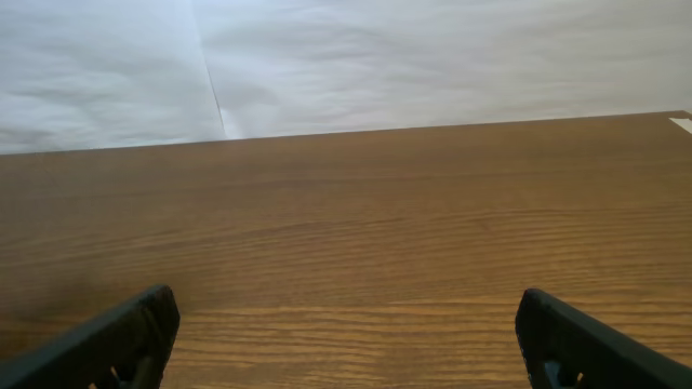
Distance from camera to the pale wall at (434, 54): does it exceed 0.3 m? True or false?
true
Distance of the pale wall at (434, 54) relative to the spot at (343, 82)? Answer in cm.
roughly 15.2 cm
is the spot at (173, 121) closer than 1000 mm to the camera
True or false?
true
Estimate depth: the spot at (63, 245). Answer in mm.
roughly 418 mm
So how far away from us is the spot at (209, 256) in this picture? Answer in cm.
roughly 38.4 cm
